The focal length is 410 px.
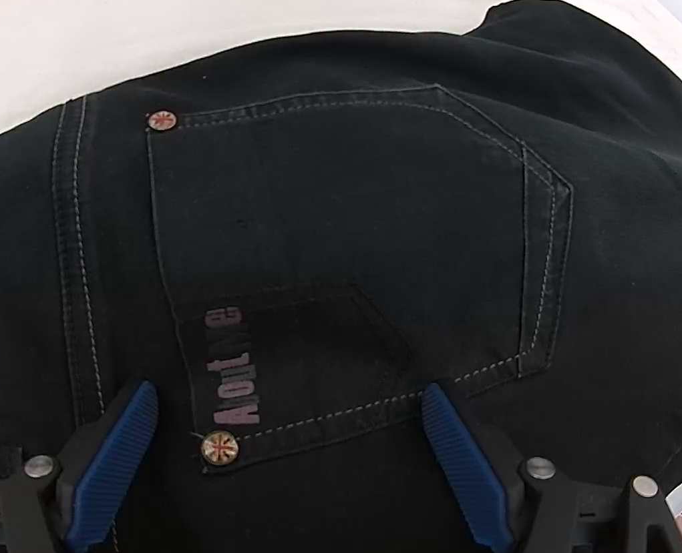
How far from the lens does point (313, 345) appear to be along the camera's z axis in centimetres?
13.6

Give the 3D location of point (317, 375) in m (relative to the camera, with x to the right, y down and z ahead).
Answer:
(-0.007, 0.032, 0.133)

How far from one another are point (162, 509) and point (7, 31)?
0.402m

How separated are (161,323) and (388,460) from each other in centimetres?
8.9

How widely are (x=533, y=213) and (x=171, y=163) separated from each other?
153 mm

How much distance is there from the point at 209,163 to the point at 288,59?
0.246 feet

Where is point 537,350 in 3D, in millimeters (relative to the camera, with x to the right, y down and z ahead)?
(79, 29, 149)

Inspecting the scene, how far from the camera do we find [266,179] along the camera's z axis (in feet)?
0.496

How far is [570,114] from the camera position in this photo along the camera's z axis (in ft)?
0.635

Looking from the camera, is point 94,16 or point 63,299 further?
point 94,16

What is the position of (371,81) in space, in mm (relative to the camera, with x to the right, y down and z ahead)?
(16, -93, 181)

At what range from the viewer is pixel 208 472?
116mm

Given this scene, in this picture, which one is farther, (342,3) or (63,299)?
(342,3)

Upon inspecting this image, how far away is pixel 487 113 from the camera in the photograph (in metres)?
0.180

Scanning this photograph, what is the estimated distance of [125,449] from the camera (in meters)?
0.088

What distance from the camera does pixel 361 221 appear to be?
150mm

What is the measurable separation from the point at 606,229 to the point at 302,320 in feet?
0.502

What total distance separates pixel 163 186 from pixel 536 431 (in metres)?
0.171

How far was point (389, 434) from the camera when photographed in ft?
0.419

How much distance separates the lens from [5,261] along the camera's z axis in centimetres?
12.4

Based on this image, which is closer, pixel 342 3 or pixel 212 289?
pixel 212 289

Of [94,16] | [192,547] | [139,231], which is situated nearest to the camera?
[192,547]

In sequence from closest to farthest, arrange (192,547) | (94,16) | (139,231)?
(192,547) → (139,231) → (94,16)
